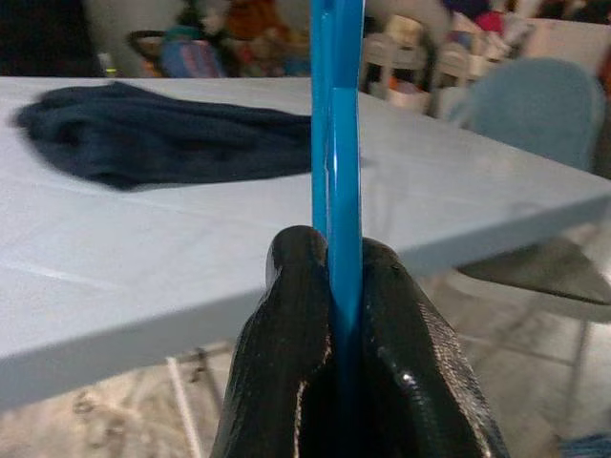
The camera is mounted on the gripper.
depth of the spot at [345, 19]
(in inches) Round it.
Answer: 3
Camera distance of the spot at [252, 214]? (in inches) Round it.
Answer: 14
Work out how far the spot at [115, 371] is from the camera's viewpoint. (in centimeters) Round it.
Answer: 23
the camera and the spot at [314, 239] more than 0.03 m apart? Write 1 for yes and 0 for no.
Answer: 1
